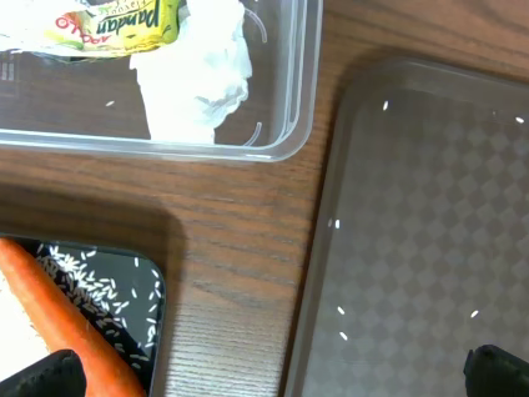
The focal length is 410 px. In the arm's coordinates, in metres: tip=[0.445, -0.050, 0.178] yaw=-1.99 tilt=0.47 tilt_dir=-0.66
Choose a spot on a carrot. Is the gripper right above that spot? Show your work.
Carrot: at (114, 395)
Spot straight below the gripper: (243, 274)
Error right in the picture ≈ -0.079 m
Error up in the picture ≈ -0.070 m
Picture right, in the arm's axes = (cos(yaw), sin(yaw)) = (cos(-1.99), sin(-1.99)) = (-0.407, -0.913)
Picture up, in the arm's axes = (-sin(yaw), cos(yaw)) = (0.913, -0.407)
Move = error right × picture right + error up × picture up = -0.079 × (-0.407, -0.913) + (-0.070) × (0.913, -0.407) = (-0.032, 0.101) m
Goal = tip + move = (0.445, -0.050) + (-0.032, 0.101) = (0.413, 0.051) m
Distance to move = √((-0.032)² + 0.101²) = 0.106 m
Lined up (within 0.02 m)? 0.106 ≥ 0.02, so no
